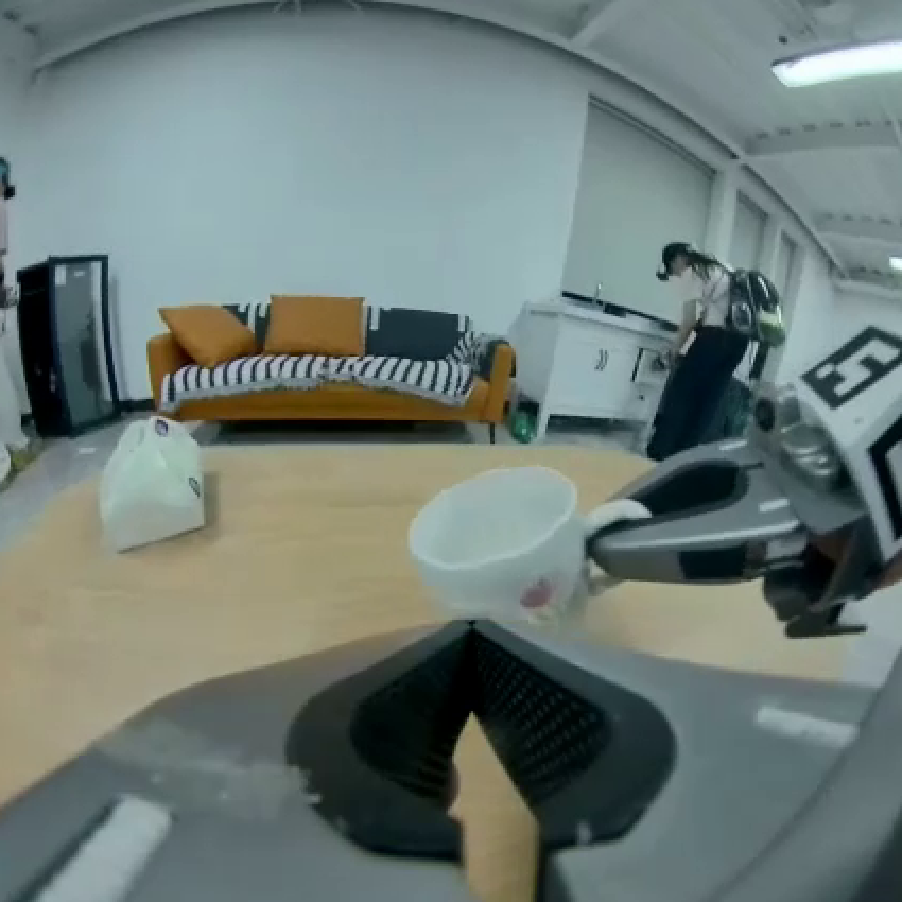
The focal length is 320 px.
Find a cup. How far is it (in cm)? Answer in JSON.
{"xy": [525, 557], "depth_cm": 14.4}
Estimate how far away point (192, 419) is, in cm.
120.9
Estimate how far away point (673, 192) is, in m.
1.901
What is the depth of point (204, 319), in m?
1.203
